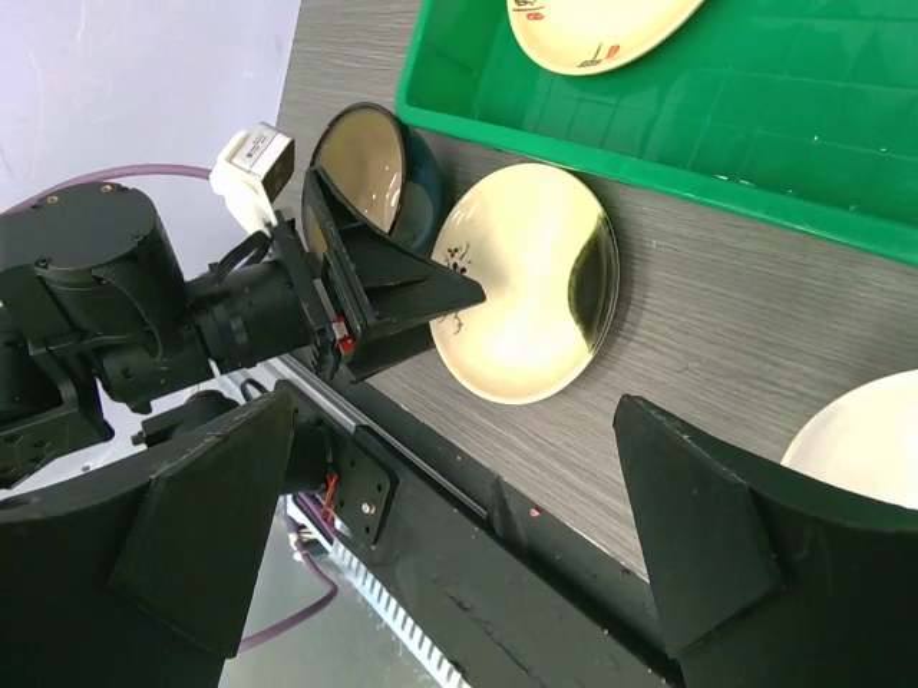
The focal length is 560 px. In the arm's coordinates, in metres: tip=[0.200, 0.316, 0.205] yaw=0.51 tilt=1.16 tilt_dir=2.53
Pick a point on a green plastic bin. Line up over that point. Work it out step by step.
Green plastic bin: pixel (772, 113)
Spot straight below the gripper: (719, 407)
Offset right in the image ≈ 0.033 m
Offset up in the image ≈ 0.139 m
Image right, in the arm's axes = (cos(yaw), sin(yaw)) = (cos(0.51), sin(0.51)) = (0.873, 0.488)
Image up, in the arm's axes = (-sin(yaw), cos(yaw)) = (-0.488, 0.873)
Move = offset right × image right + offset up × image up = 0.033 × (0.873, 0.488) + 0.139 × (-0.488, 0.873) = (-0.039, 0.137) m
Target = tip + move = (0.200, 0.316) + (-0.039, 0.137) = (0.161, 0.453) m
Length of the move = √((-0.039)² + 0.137²) = 0.142 m
Already lined up (within 0.02 m)? 0.142 ≥ 0.02, so no
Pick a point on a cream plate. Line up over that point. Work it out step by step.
Cream plate: pixel (531, 235)
Spot straight below the gripper: (719, 407)
Offset right in the image ≈ -0.111 m
Offset up in the image ≈ 0.108 m
Image right, in the arm's axes = (cos(yaw), sin(yaw)) = (cos(0.51), sin(0.51)) = (0.873, 0.488)
Image up, in the arm's axes = (-sin(yaw), cos(yaw)) = (-0.488, 0.873)
Move = offset right × image right + offset up × image up = -0.111 × (0.873, 0.488) + 0.108 × (-0.488, 0.873) = (-0.150, 0.040) m
Target = tip + move = (0.200, 0.316) + (-0.150, 0.040) = (0.050, 0.356) m
Length of the move = √((-0.150)² + 0.040²) = 0.155 m
Already lined up (within 0.02 m)? 0.155 ≥ 0.02, so no
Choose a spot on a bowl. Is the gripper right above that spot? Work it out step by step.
Bowl: pixel (383, 168)
Spot straight below the gripper: (719, 407)
Offset right in the image ≈ -0.184 m
Offset up in the image ≈ 0.156 m
Image right, in the arm's axes = (cos(yaw), sin(yaw)) = (cos(0.51), sin(0.51)) = (0.873, 0.488)
Image up, in the arm's axes = (-sin(yaw), cos(yaw)) = (-0.488, 0.873)
Move = offset right × image right + offset up × image up = -0.184 × (0.873, 0.488) + 0.156 × (-0.488, 0.873) = (-0.237, 0.046) m
Target = tip + move = (0.200, 0.316) + (-0.237, 0.046) = (-0.037, 0.362) m
Length of the move = √((-0.237)² + 0.046²) = 0.241 m
Lined up (within 0.02 m)? 0.241 ≥ 0.02, so no
